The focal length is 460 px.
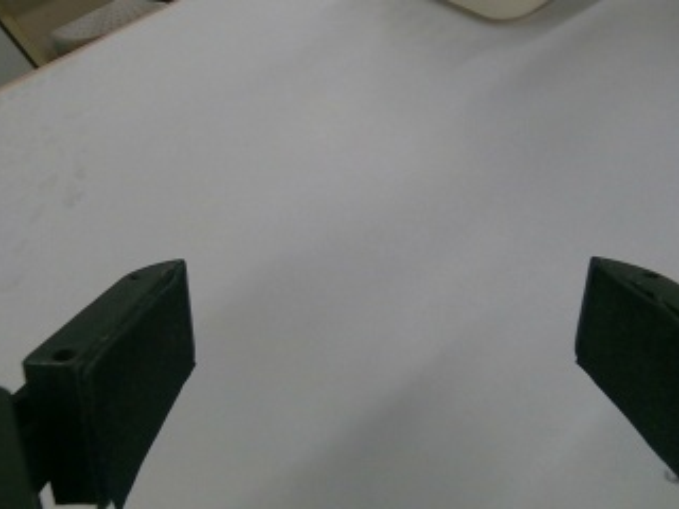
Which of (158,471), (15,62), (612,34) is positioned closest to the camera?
(158,471)

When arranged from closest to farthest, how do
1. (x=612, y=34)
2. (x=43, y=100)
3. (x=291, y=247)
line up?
(x=291, y=247) → (x=612, y=34) → (x=43, y=100)

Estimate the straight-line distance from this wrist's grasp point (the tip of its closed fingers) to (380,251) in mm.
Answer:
80

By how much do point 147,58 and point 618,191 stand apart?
0.32 m

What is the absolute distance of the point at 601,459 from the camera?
0.13 metres

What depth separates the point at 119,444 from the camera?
69 mm

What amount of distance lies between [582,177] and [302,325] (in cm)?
13.2

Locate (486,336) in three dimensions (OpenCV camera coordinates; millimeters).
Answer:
(51, 29, 161)

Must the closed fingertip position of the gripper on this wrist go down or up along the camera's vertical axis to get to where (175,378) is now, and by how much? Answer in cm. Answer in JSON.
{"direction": "down", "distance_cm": 1.7}

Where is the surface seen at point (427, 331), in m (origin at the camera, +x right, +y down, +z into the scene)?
(0.032, 0.028, 0.167)

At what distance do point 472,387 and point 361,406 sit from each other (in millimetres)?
37

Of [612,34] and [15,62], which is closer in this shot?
[612,34]

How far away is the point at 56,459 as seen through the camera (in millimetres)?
64

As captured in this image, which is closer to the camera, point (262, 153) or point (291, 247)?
point (291, 247)

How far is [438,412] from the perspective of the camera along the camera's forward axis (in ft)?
0.49

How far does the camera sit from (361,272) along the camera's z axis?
0.19 meters

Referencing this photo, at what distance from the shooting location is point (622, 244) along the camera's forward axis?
0.17 meters

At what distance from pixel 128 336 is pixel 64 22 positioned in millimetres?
1415

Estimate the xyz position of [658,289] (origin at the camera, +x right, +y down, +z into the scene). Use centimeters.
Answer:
(5.5, 0.6, 7.9)

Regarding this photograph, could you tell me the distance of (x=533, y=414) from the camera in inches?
5.63

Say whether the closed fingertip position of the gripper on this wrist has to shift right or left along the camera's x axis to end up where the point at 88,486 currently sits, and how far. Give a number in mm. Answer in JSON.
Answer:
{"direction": "left", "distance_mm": 45}

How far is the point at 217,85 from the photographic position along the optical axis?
0.29 metres

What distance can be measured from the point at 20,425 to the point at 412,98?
22.9 cm

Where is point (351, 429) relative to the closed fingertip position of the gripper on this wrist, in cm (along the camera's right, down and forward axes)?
(-0.5, 5.2, 3.9)

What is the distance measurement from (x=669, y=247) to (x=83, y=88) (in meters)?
0.37

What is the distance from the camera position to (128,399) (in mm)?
71

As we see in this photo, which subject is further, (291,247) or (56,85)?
(56,85)
